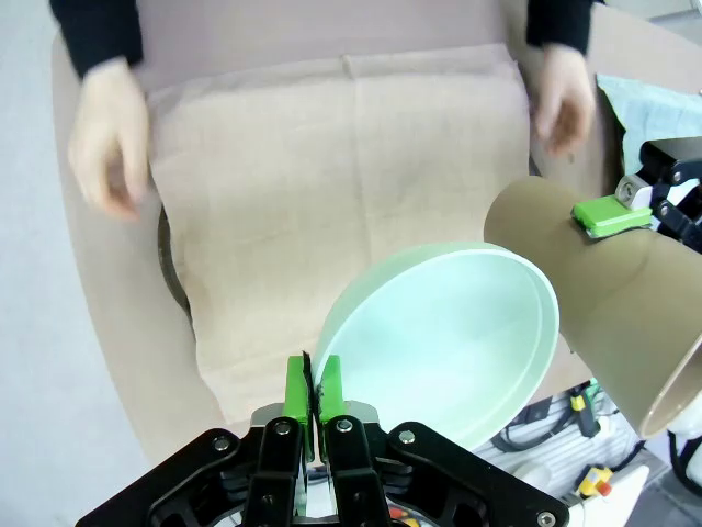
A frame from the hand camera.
Of pixel x=183, y=440 and pixel x=106, y=83, the more remote from the camera is pixel x=183, y=440.
Of pixel x=386, y=221 and pixel x=513, y=328, the more remote from the camera is pixel x=386, y=221.
Of pixel x=358, y=418 and pixel x=414, y=189, the more remote from the camera is pixel x=414, y=189.
In camera coordinates, pixel x=514, y=366 has a depth of 18 cm.
